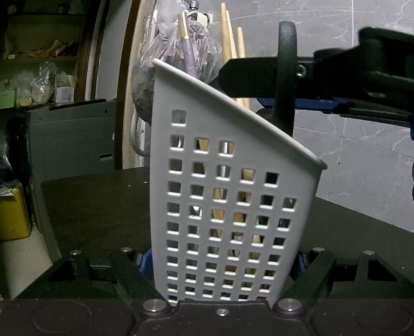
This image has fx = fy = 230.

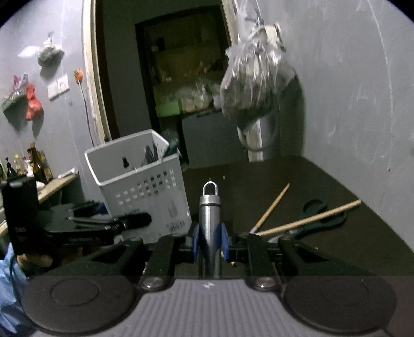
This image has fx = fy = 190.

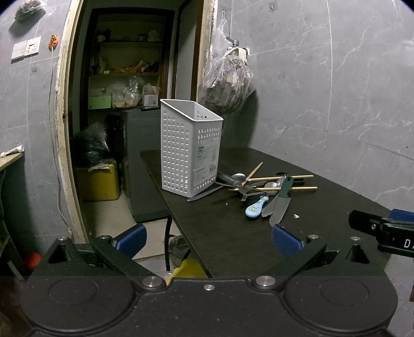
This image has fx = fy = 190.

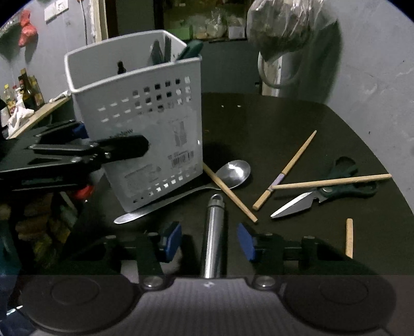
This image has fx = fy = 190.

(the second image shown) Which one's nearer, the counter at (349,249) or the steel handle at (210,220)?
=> That would be the steel handle.
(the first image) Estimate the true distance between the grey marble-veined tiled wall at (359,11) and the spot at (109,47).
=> I get 1522mm.
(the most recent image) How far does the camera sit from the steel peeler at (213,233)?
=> It's about 152mm away.
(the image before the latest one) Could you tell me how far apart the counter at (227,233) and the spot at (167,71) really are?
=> Looks like 2018mm.
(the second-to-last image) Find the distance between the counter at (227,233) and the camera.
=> Somewhere near 257mm.
